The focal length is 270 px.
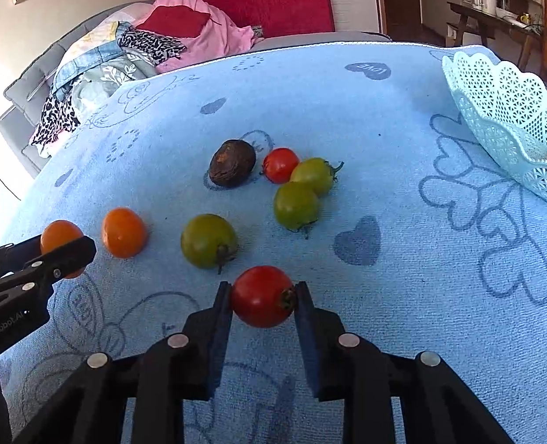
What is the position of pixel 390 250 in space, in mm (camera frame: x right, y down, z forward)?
(72, 17, 154)

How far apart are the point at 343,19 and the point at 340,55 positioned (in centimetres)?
299.4

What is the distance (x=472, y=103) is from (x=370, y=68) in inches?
8.90

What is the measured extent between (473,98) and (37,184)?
0.603 meters

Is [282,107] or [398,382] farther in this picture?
[282,107]

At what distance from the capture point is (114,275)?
183 mm

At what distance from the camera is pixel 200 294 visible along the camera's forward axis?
16.2 centimetres

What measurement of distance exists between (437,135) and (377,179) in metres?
0.089

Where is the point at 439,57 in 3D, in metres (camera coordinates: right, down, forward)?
(0.273, -0.266, 0.315)

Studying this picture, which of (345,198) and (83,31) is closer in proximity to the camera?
(345,198)

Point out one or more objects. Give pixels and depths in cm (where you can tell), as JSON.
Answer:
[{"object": "pale blue lattice basket", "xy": [519, 111]}, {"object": "dark brown round fruit", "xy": [232, 163], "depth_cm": 19.9}, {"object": "red tomato", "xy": [263, 295], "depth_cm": 10.7}, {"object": "large green tomato", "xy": [209, 241], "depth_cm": 15.4}]

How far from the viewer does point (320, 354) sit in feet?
0.236

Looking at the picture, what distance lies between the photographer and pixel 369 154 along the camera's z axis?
0.208m

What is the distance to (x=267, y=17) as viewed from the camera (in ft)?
7.668

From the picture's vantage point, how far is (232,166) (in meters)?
0.199

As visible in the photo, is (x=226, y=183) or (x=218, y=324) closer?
(x=218, y=324)

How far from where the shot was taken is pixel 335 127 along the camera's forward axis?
0.782 feet

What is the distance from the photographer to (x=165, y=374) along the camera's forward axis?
0.060 metres
